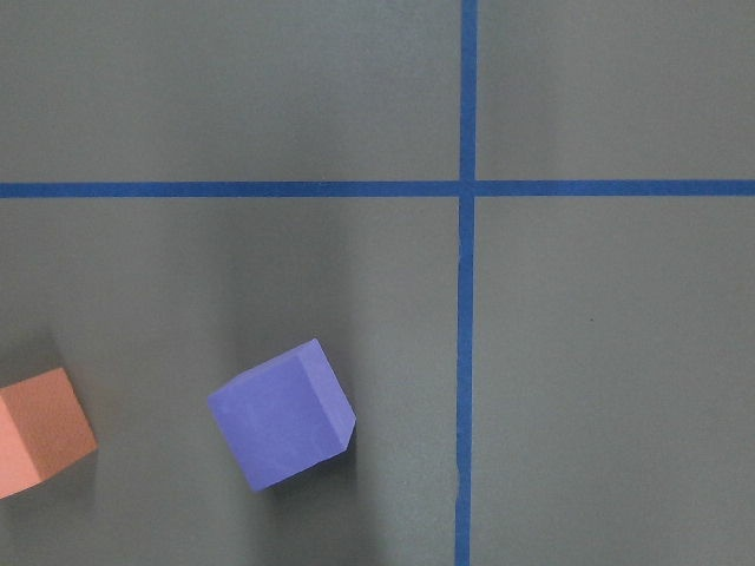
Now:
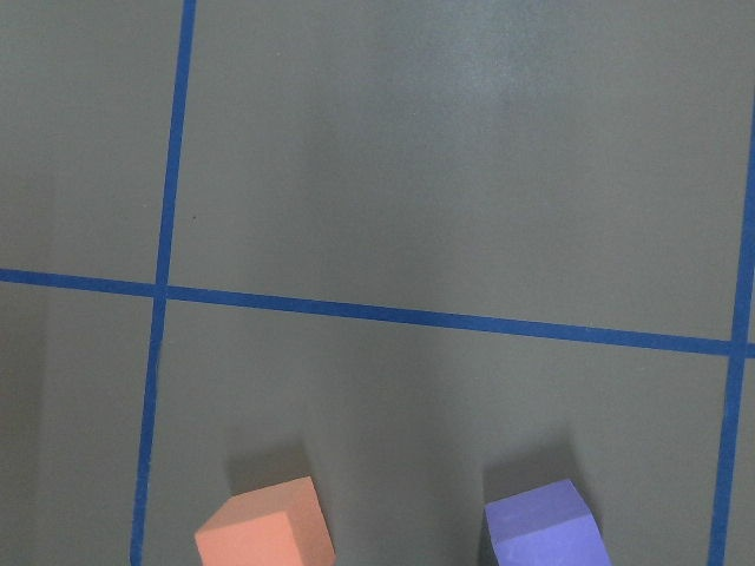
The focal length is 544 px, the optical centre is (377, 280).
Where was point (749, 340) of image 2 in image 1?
[477, 178]
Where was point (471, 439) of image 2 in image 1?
[219, 308]
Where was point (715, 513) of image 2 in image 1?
[460, 353]
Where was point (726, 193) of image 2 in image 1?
[442, 30]
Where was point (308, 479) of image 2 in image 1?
[60, 371]
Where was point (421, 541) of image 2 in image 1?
[182, 418]
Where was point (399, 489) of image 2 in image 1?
[154, 369]
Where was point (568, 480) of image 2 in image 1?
[314, 339]
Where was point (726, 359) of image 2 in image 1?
[456, 199]
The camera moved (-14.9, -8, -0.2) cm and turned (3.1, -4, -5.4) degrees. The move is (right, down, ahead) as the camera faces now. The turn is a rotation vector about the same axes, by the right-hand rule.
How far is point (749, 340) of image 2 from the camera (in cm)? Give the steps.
Same point in image 1: (477, 178)
Lens distortion: small
Without the rotation = (477, 178) rotated by (-3.1, 4, 5.4) degrees = (524, 218)
Disparity in x = 524 - 749 = -225 px
Pixels from centre = 524 - 377 = 147 px
Depth = (focal length * move right - pixels from centre * move ahead) / disparity = (544 * (-14.9) - 147 * (-0.2)) / (-225) = (-8105.6 - (-29.4)) / (-225) = -8076.2 / (-225) = 35.9 cm
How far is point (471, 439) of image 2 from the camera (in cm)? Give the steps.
Same point in image 1: (219, 308)
Lens distortion: small
Without the rotation = (219, 308) rotated by (-3.1, 4, 5.4) degrees = (256, 324)
Disparity in x = 256 - 471 = -215 px
Pixels from centre = 256 - 377 = -121 px
Depth = (focal length * move right - pixels from centre * move ahead) / disparity = (544 * (-14.9) - (-121) * (-0.2)) / (-215) = (-8105.6 - 24.2) / (-215) = -8129.8 / (-215) = 37.8 cm
